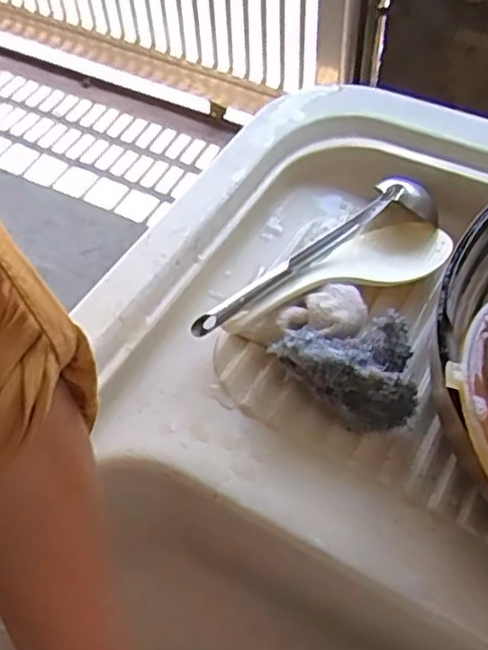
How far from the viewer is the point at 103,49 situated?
1.97 m

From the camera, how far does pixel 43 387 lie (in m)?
0.28

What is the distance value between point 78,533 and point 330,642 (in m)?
0.22

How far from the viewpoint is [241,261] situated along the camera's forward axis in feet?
1.66

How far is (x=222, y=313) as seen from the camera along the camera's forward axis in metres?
0.42

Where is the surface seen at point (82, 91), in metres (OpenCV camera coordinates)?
(-0.431, -0.621, 1.993)

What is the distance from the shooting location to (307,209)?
1.768 ft

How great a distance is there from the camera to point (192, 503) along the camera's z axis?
1.344 feet

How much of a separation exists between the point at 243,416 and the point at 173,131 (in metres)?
1.61

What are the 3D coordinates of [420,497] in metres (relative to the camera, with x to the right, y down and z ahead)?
(0.107, 0.105, 0.403)

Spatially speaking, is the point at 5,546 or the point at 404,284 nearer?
the point at 5,546

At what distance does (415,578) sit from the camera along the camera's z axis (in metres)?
0.37

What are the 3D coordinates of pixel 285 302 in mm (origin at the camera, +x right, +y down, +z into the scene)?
(27, -13, 442)

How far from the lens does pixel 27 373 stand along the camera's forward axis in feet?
0.91

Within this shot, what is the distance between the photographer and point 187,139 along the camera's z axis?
1.90 meters

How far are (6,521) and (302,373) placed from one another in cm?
18.7

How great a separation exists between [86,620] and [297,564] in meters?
0.14

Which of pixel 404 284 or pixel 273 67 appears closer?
pixel 404 284

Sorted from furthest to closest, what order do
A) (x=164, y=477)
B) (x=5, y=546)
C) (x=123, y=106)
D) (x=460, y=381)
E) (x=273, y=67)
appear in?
(x=123, y=106), (x=273, y=67), (x=164, y=477), (x=460, y=381), (x=5, y=546)

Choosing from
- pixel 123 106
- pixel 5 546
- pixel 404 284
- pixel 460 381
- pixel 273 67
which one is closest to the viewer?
pixel 5 546

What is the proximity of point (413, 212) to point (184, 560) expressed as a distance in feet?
0.99

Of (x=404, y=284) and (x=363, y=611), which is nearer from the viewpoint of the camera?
(x=363, y=611)

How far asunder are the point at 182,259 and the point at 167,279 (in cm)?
1.9
